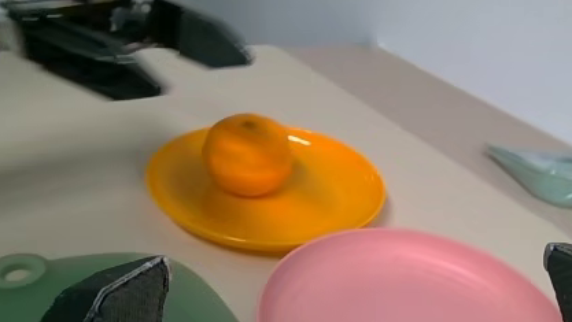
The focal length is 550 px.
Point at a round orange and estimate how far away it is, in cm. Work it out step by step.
Location: (246, 151)
Edges: (203, 155), (291, 155)
Size in the image = 291 − 203 = 88 px
Physical size ≈ 7.4 cm
Distance from the camera = focal length × physical size / size in the image = 550 × 7.4 / 88 = 46.2 cm
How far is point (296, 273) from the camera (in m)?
0.370
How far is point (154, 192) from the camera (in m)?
0.421
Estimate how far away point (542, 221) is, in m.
0.497
